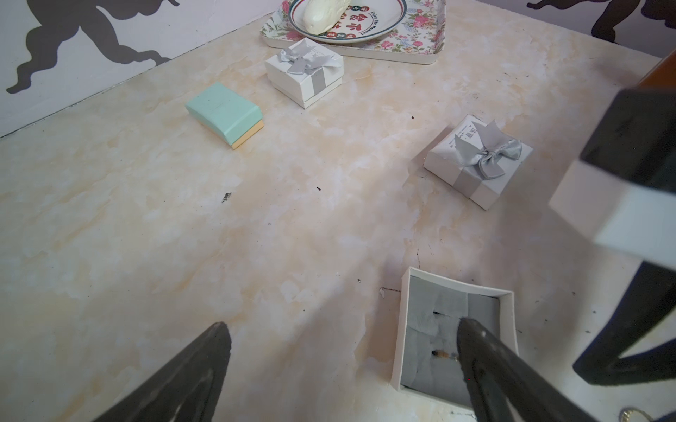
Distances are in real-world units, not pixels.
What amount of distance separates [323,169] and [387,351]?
173mm

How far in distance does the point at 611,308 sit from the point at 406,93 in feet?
0.95

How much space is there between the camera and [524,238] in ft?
0.72

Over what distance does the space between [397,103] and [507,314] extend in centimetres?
25.3

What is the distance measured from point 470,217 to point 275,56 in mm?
300

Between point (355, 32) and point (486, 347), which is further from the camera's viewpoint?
point (355, 32)

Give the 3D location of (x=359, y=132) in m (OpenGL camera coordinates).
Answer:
(0.023, 0.079, -0.292)

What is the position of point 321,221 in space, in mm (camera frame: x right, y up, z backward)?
(-19, -18, -233)

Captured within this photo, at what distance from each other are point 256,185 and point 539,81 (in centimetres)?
40.7

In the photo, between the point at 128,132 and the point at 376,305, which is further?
the point at 128,132

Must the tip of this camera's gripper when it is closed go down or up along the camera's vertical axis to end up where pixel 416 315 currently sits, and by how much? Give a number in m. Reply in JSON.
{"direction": "down", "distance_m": 0.029}

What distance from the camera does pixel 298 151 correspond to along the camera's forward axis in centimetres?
28.0

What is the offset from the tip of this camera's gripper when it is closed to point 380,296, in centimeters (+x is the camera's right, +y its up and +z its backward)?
(3.2, -2.4, -10.2)

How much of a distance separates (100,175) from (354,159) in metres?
0.29

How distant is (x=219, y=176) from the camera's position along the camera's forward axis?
0.26m

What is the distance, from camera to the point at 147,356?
0.18m

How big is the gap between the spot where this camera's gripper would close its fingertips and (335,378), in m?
0.10

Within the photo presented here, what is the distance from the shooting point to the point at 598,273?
20.1cm

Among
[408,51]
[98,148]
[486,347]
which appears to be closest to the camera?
[486,347]

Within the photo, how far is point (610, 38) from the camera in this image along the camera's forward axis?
1.389ft

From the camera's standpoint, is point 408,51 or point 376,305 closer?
point 376,305

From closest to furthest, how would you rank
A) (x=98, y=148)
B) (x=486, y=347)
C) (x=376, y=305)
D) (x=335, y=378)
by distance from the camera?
(x=486, y=347) < (x=335, y=378) < (x=376, y=305) < (x=98, y=148)

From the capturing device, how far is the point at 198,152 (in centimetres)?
28.3

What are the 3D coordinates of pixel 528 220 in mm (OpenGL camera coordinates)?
(181, -18, -228)

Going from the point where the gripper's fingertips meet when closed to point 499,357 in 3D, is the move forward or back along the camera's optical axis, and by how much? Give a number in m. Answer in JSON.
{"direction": "back", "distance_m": 0.023}

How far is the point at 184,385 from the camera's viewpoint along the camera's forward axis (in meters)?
0.07

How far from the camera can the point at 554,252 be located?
0.21 m
